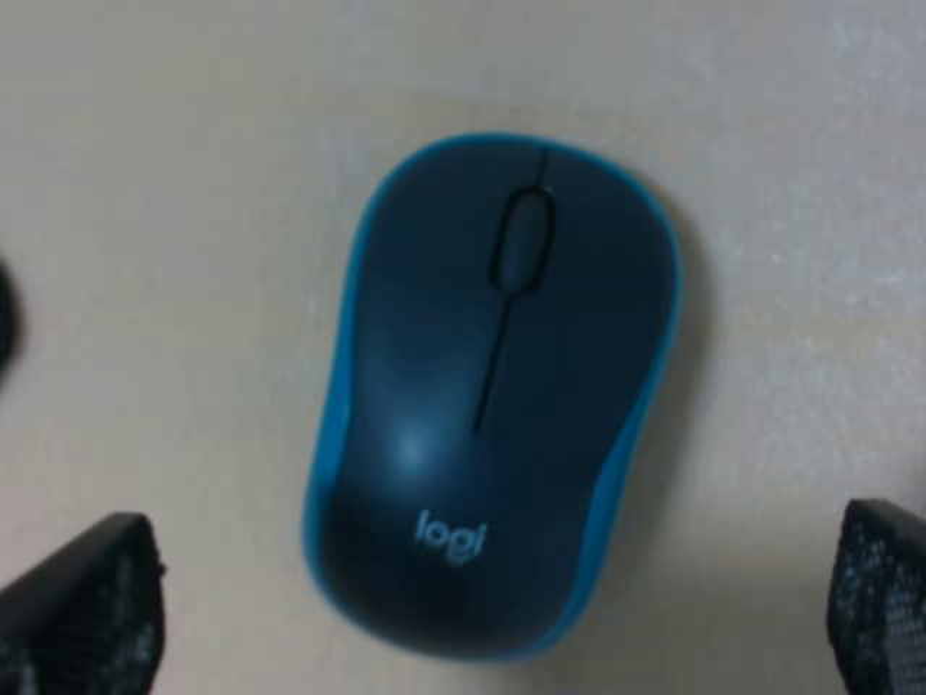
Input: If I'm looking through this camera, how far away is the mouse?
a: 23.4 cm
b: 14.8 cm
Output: b
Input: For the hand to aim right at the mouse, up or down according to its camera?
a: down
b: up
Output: b
